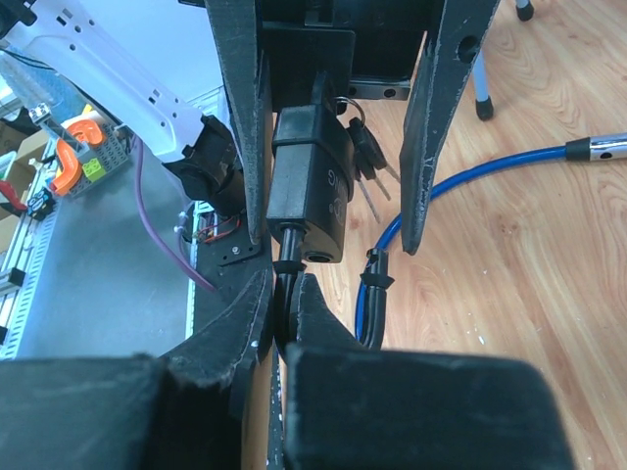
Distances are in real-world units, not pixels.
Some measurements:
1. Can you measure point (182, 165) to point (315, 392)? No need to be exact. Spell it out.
Four hundred ninety-four millimetres
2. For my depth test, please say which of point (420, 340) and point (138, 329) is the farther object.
Point (138, 329)
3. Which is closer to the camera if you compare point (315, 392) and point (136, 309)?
Point (315, 392)
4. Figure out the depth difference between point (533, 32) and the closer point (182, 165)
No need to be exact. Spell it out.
Seventy-six millimetres
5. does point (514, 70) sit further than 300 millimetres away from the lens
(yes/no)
Yes
